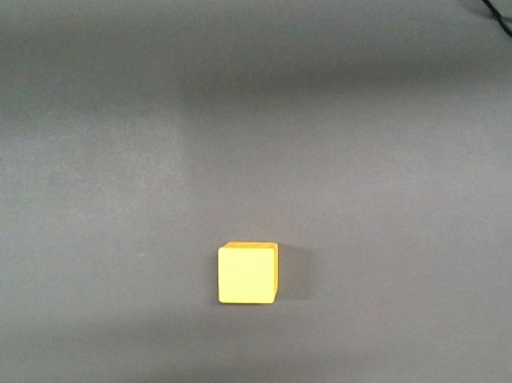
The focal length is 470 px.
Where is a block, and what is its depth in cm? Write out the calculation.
Location: (248, 266)
Endpoints: (218, 272), (277, 272)
Size in pixels = 277 - 218 = 59 px
Physical size ~ 5.2 cm
Depth = focal length * physical size / size in pixels = 470 * 5.2 / 59 = 41.4 cm
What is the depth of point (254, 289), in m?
0.425
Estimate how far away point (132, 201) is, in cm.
46.4
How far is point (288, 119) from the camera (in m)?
0.451
